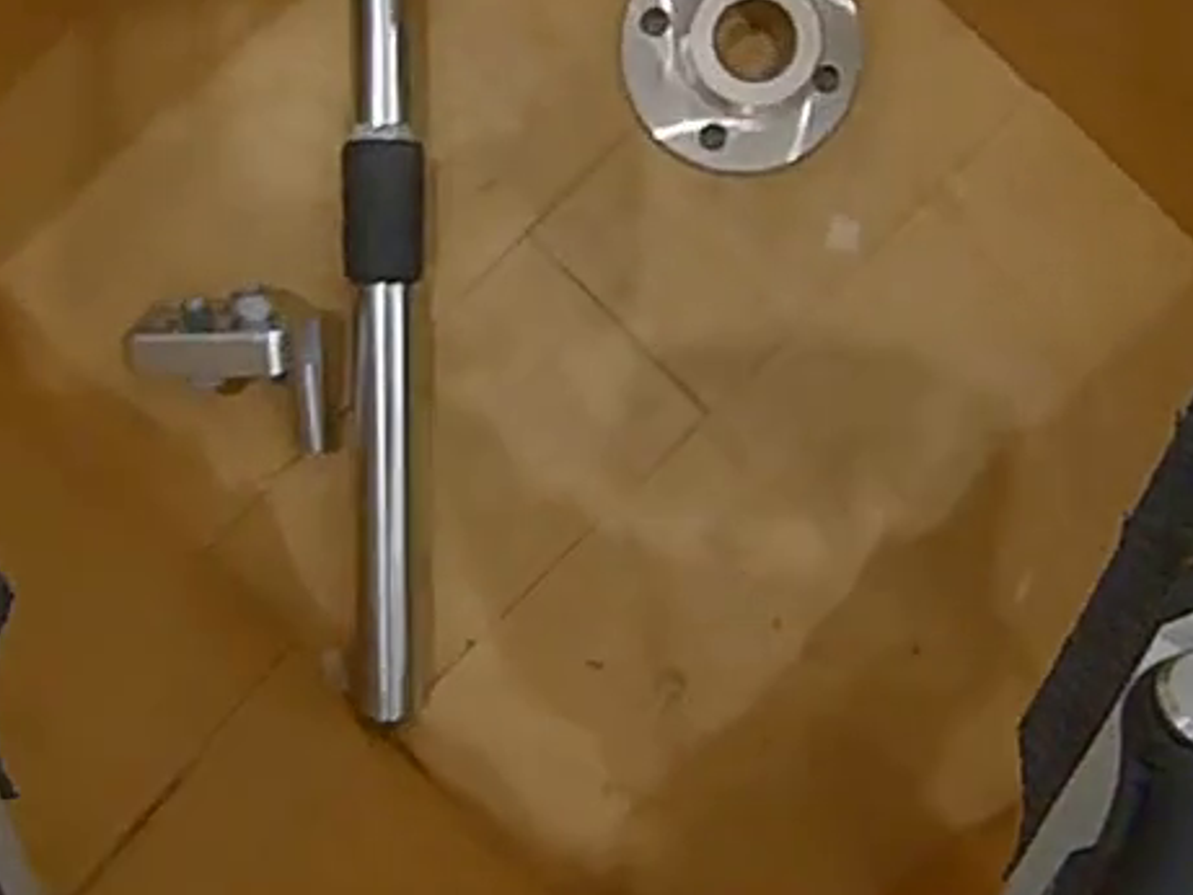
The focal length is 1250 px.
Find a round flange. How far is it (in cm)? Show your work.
Pixel: (744, 50)
Opposite edges: (624, 9), (853, 100)
Size in pixels = √((853 − 624)² + (100 − 9)²) = 246 px
True size ≈ 5.8 cm
Distance = focal length × true size ÷ size in pixels = 1250 × 5.8 ÷ 246 = 29.5 cm
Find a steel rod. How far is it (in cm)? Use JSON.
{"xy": [389, 228], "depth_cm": 28.6}
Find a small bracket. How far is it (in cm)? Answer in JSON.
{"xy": [236, 350], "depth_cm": 28.4}
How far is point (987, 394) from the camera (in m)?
0.301
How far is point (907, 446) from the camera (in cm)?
30.1
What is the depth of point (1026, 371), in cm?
30.0
